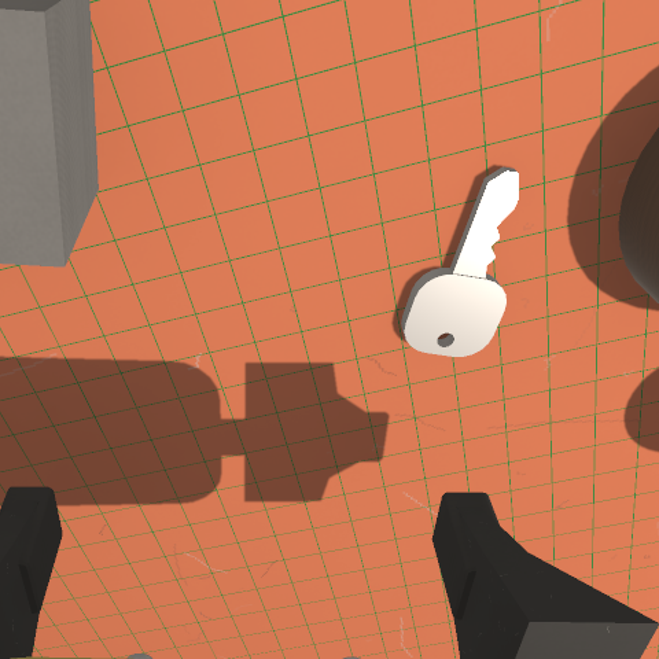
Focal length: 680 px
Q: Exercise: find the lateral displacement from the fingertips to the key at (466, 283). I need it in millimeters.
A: Around 48 millimeters to the right.
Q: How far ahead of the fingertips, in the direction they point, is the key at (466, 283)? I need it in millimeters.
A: About 24 millimeters.
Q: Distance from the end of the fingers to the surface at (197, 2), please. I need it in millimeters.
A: The surface at (197, 2) is 109 millimeters away.
